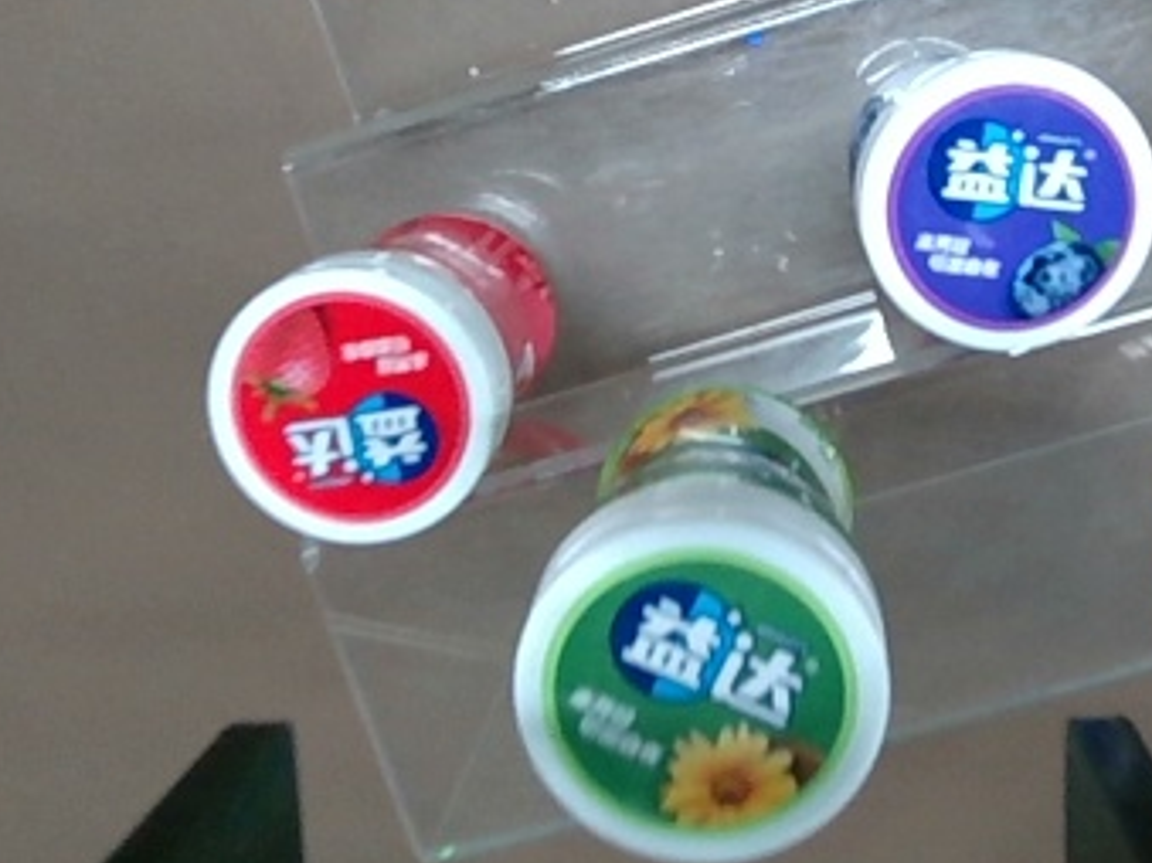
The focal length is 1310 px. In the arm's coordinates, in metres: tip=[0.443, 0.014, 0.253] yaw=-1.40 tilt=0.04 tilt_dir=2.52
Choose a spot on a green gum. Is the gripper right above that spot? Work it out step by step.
Green gum: pixel (698, 674)
Spot straight below the gripper: (714, 625)
Gap right in the picture: about -0.002 m
Gap up in the picture: about -0.008 m
Picture right, in the arm's axes = (cos(yaw), sin(yaw)) = (cos(-1.40), sin(-1.40)) = (0.170, -0.985)
Picture up, in the arm's axes = (-sin(yaw), cos(yaw)) = (0.985, 0.170)
Move = gap right * picture right + gap up * picture up = -0.002 * (0.170, -0.985) + (-0.008) * (0.985, 0.170) = (-0.008, 0.001) m
New position = tip + move = (0.443, 0.014) + (-0.008, 0.001) = (0.435, 0.015) m
Distance to move = sqrt((-0.008)^2 + 0.001^2) = 0.008 m
Lined up (within 0.02 m)? 0.008 < 0.02, so yes
